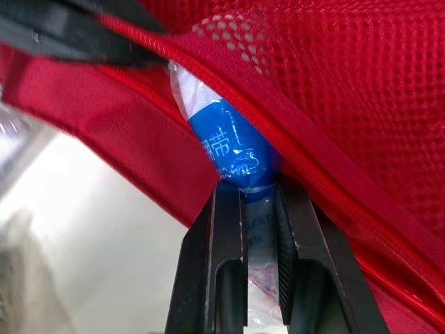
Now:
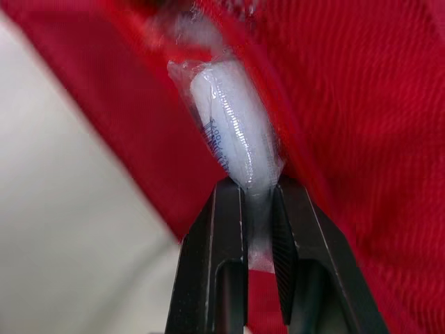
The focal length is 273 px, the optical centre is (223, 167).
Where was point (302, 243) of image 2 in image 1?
on the gripper
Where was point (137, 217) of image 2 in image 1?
hidden
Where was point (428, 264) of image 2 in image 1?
out of view
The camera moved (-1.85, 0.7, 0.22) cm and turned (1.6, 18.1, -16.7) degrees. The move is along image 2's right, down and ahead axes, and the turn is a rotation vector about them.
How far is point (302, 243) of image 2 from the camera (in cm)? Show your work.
Match in image 1: it moves with the camera, so can't triangulate
Estimated depth ≈ 6.1 cm
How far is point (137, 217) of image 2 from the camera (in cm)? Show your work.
Match in image 1: hidden, so can't triangulate
Estimated depth ≈ 13.1 cm
